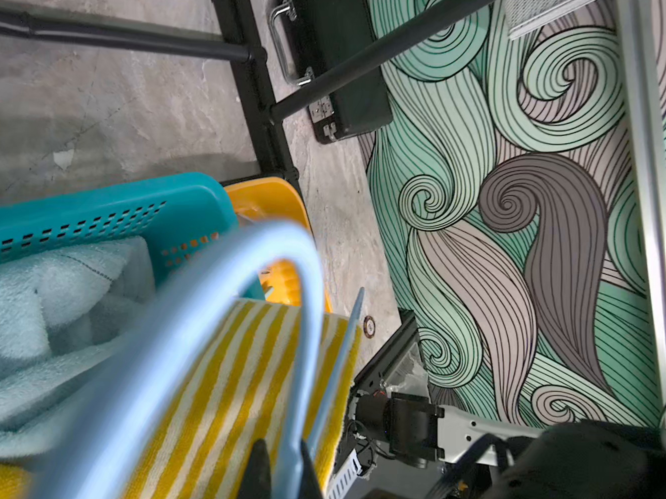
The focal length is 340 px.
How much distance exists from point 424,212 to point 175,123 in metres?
0.550

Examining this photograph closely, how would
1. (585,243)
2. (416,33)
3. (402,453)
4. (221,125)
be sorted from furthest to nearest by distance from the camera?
(585,243) > (402,453) > (221,125) > (416,33)

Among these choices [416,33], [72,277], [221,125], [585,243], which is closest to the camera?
[72,277]

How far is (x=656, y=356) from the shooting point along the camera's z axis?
62.3cm

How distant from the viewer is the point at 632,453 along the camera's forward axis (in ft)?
0.629

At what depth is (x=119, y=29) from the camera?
30.9 cm

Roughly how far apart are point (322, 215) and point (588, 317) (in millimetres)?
507

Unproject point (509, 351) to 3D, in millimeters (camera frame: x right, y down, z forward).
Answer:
(355, 201, 761)

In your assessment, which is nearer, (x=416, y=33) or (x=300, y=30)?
(x=416, y=33)

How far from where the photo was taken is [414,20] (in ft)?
1.140

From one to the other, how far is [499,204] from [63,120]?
2.278ft

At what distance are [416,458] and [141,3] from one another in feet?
2.062

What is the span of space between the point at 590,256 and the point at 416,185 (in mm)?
314

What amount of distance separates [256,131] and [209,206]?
0.218m

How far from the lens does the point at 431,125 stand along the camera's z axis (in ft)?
2.348

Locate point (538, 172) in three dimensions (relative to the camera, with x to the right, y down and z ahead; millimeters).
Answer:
(347, -124, 655)

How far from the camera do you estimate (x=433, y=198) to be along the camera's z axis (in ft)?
2.463

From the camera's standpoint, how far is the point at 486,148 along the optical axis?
0.683 metres

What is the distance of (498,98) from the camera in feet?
2.143

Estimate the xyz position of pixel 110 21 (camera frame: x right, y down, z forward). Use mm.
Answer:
(-230, -221, 321)

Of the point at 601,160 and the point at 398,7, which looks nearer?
the point at 601,160

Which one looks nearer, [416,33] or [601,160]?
[416,33]

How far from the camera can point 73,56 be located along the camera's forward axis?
28.7 centimetres
